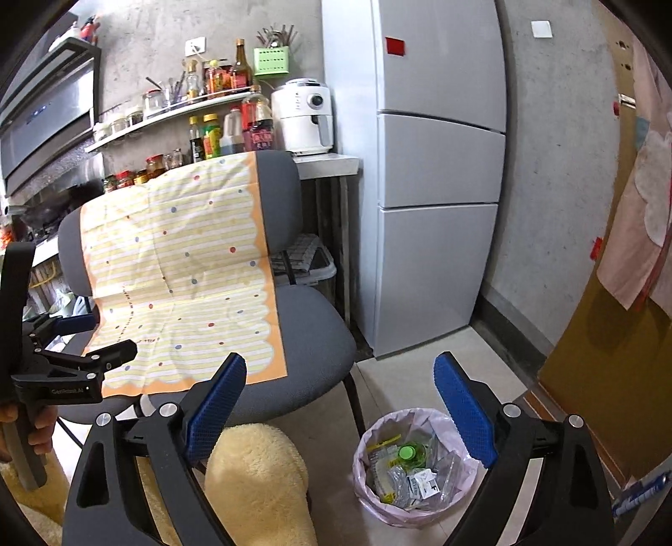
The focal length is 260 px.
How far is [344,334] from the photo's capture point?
0.49 meters

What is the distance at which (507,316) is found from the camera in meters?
0.95

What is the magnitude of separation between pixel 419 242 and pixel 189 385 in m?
0.71

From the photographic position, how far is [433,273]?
85.4cm

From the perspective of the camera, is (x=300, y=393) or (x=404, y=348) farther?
(x=404, y=348)

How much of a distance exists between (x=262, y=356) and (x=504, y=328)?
3.377 ft

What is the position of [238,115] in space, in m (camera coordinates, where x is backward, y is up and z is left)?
(-0.791, 0.665, 0.390)

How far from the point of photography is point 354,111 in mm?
673

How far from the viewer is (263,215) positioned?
0.61 meters

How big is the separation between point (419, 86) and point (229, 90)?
67.6 centimetres

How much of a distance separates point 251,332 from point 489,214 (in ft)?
2.82

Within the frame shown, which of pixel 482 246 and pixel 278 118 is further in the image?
pixel 482 246

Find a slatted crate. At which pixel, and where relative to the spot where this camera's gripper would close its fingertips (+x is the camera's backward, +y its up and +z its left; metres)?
[311,256], offset (-0.840, 0.148, 0.104)

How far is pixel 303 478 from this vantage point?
0.34 m

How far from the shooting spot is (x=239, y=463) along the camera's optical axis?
0.30m

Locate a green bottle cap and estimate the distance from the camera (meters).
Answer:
(406, 452), 0.444 meters

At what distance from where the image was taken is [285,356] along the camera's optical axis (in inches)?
17.77

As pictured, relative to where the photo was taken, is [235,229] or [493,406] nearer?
[493,406]

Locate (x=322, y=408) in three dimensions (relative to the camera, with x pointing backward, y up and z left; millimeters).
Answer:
(-845, -429, 56)
